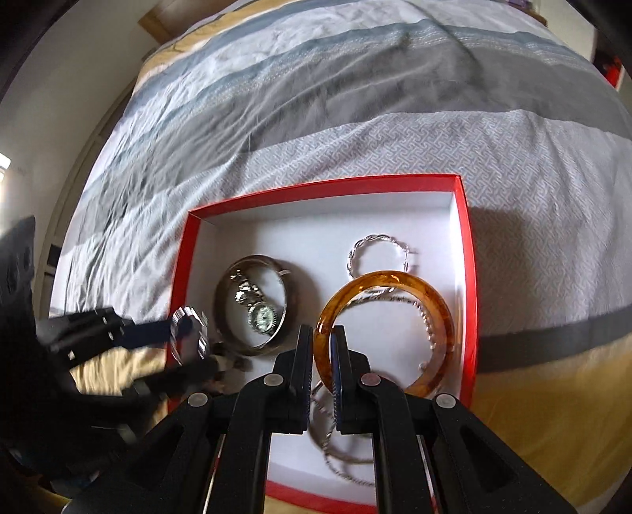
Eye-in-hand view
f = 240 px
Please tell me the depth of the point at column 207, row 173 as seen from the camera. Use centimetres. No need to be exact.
25 cm

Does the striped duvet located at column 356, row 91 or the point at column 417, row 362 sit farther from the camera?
The striped duvet located at column 356, row 91

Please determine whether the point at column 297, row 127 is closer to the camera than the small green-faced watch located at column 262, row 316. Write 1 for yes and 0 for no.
0

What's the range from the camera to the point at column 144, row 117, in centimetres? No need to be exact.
49 cm

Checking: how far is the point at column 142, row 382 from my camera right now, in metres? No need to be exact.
0.09 m

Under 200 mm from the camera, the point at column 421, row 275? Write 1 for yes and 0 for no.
1

